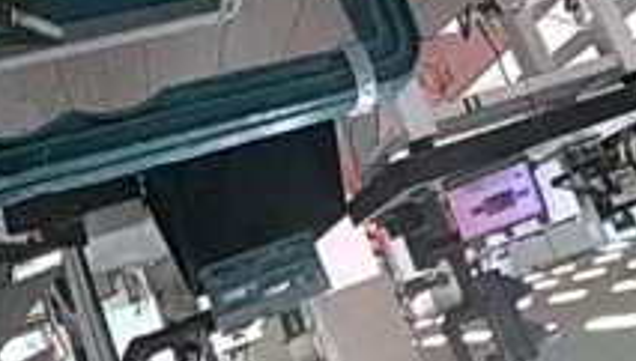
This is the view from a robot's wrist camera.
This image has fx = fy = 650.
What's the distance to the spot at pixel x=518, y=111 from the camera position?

2.20 metres

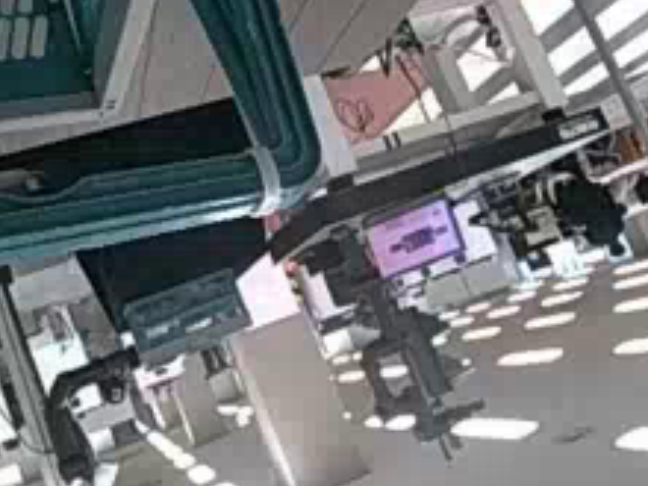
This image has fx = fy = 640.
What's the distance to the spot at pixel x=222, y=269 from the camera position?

2.55 metres

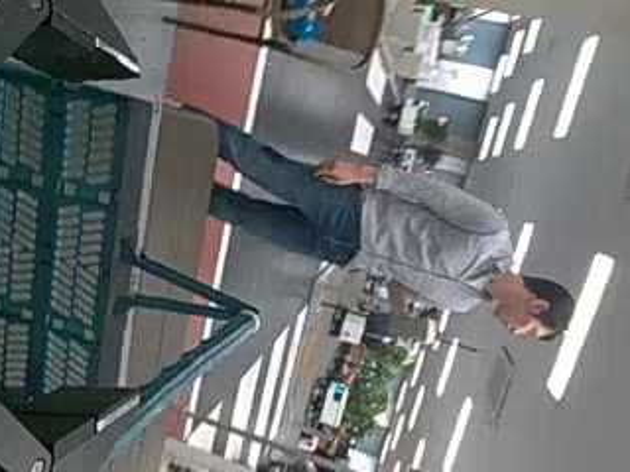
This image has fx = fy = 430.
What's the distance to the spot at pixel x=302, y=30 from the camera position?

1.80 metres

